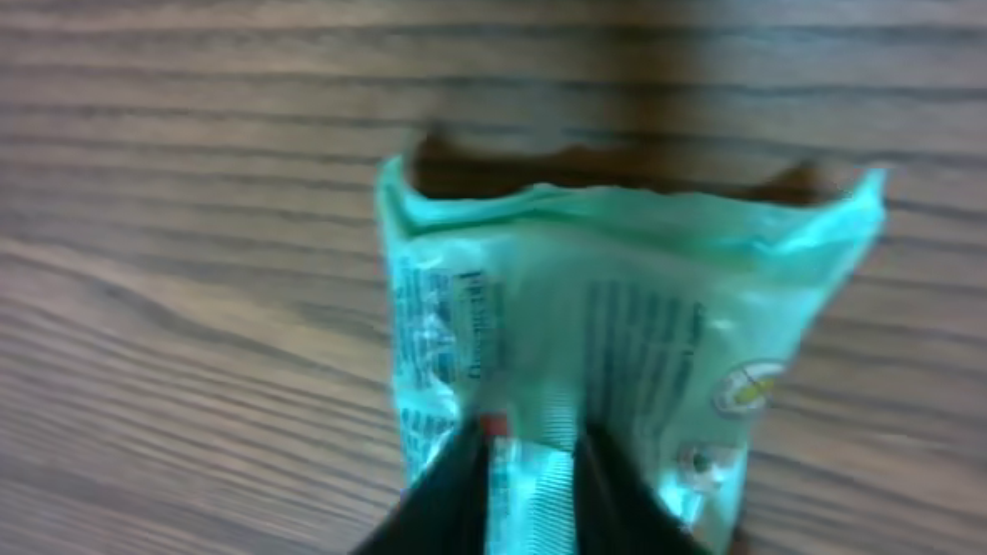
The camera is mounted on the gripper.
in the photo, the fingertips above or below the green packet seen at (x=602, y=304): below
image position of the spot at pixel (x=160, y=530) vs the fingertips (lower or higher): lower
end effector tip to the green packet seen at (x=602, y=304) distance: 1.2 in
